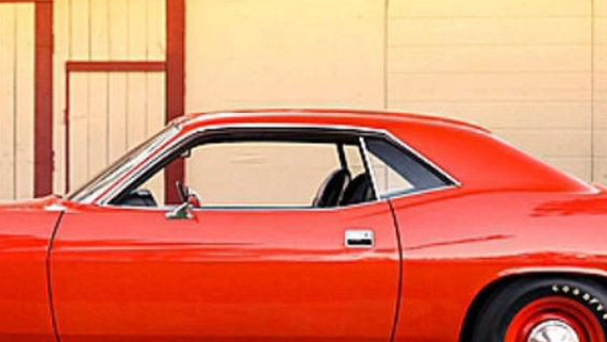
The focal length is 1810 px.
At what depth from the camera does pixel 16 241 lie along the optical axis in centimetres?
783

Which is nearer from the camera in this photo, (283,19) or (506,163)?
(506,163)

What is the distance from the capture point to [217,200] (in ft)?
52.0

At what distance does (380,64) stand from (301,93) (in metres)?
0.72

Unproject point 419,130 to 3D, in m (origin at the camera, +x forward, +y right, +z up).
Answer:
(8.19, 0.52, 0.18)

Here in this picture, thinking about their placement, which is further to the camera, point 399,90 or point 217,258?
point 399,90

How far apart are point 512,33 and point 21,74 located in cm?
425

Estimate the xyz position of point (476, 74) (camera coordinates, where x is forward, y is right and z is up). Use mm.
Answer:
(15663, 1486, 832)

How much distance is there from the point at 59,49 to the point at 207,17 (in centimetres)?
131

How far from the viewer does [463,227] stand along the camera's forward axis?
25.9 feet

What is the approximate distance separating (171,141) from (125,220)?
41cm

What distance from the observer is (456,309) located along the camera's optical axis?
785cm

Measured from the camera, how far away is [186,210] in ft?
25.9

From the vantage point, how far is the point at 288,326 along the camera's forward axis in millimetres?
7796

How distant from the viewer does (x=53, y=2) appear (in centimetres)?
1562

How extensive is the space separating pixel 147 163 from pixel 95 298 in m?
0.65

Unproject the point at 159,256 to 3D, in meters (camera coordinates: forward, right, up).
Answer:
(7.81, -0.62, -0.37)

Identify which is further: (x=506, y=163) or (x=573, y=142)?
(x=573, y=142)

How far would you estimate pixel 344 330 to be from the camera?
780cm

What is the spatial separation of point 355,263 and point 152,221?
35.5 inches

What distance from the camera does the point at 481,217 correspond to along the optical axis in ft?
26.0
